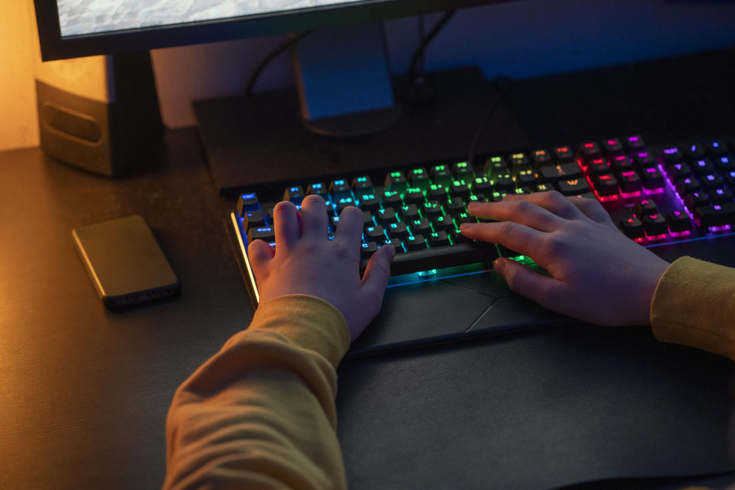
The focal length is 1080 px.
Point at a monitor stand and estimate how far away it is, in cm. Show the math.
Pixel: (311, 155)
Edges: (205, 150), (514, 118)
Size in the image = √((514 − 205)² + (150 − 118)²) = 311 px
Physical size ≈ 30.5 cm
Distance = focal length × physical size / size in the image = 1080 × 30.5 / 311 = 105.9 cm
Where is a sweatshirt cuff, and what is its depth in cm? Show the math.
Pixel: (305, 324)
Edges: (258, 305), (349, 341)
Size in the image = √((349 − 258)² + (341 − 305)²) = 98 px
Physical size ≈ 7.3 cm
Distance = focal length × physical size / size in the image = 1080 × 7.3 / 98 = 80.4 cm
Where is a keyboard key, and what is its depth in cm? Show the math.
Pixel: (441, 257)
Edges: (360, 267), (496, 250)
Size in the image = √((496 − 360)² + (267 − 250)²) = 137 px
Physical size ≈ 11.2 cm
Distance = focal length × physical size / size in the image = 1080 × 11.2 / 137 = 88.3 cm
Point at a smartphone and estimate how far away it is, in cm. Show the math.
Pixel: (125, 261)
Edges: (81, 226), (170, 297)
Size in the image = √((170 − 81)² + (297 − 226)²) = 114 px
Physical size ≈ 9.5 cm
Distance = focal length × physical size / size in the image = 1080 × 9.5 / 114 = 90.0 cm
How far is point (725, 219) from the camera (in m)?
0.914
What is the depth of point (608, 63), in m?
1.233
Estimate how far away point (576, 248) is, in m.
0.860
